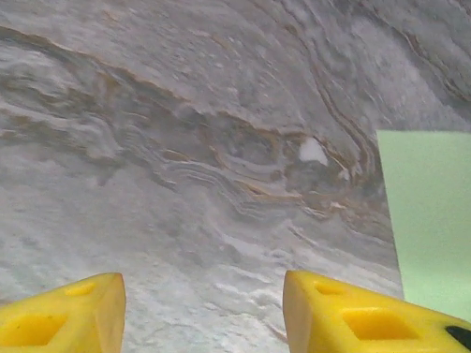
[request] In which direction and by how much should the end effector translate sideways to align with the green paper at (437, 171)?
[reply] In the left-right direction, the green paper at (437, 171) is displaced from the claw by 6.9 in right.
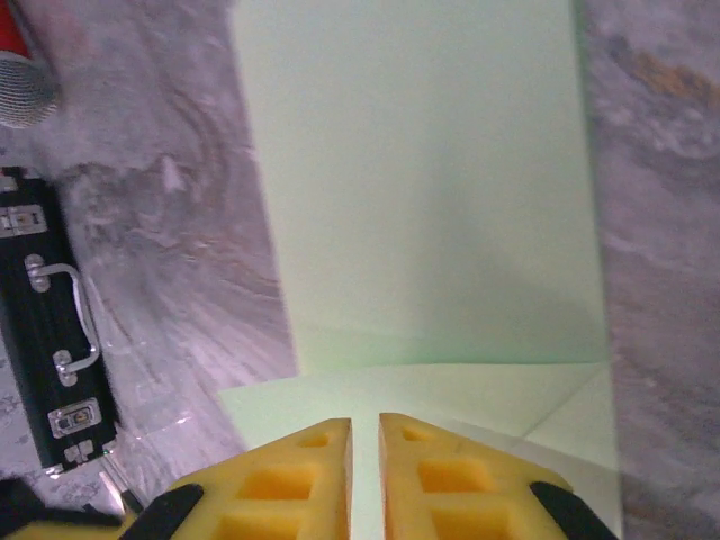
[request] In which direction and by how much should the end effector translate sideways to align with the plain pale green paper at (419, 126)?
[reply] In the left-right direction, the plain pale green paper at (419, 126) is displaced from the claw by 0.5 in right.
